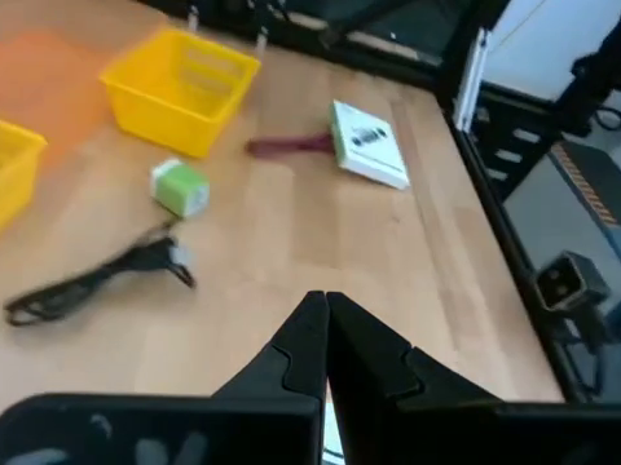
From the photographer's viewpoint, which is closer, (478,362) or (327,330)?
(327,330)

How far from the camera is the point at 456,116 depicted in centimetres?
65.3

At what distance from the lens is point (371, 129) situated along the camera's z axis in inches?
20.08

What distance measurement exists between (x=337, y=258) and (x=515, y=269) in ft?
0.651

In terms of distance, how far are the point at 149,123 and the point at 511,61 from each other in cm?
74.4

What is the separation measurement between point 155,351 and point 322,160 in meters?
0.287

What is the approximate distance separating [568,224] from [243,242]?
2.287 metres

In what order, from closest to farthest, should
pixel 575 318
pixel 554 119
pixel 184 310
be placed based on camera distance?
pixel 184 310 → pixel 575 318 → pixel 554 119

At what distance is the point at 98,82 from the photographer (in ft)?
1.172

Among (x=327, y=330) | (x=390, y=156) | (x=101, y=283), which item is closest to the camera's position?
(x=327, y=330)

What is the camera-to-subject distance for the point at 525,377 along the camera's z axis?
0.348 meters

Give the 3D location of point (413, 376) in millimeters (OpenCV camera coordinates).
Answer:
(15, 21, 63)

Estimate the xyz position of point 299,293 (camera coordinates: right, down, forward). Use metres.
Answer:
(-0.009, 0.048, 0.330)

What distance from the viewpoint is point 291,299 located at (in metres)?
0.323

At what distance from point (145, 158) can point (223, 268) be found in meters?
0.143

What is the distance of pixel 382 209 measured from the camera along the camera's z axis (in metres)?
0.441

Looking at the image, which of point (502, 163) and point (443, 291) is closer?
point (443, 291)

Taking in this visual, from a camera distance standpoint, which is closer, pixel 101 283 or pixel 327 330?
pixel 327 330

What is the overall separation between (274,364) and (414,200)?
1.409 feet

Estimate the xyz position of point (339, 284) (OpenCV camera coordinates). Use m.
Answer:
(0.023, 0.043, 0.351)

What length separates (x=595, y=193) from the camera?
8.480ft

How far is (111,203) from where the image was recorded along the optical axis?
0.330m

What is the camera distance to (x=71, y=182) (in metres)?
0.331
